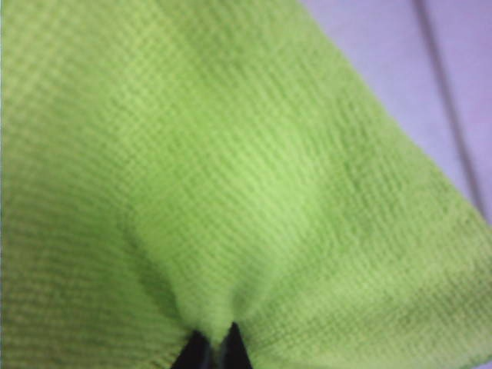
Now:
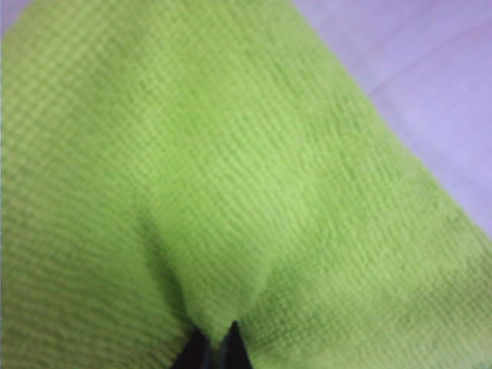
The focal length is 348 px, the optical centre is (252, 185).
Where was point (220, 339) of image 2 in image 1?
moved
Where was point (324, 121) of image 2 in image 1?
moved
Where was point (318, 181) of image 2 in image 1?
moved
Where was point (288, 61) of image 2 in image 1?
moved
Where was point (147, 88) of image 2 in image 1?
moved
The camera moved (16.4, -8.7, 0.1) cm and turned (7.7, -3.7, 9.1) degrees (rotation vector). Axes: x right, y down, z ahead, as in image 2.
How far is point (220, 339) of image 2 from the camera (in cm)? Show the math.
Same point in image 1: it moved, so can't triangulate
Estimated depth ≈ 9.3 cm
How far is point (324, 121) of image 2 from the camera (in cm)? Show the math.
Same point in image 1: it moved, so can't triangulate
Estimated depth ≈ 9.5 cm
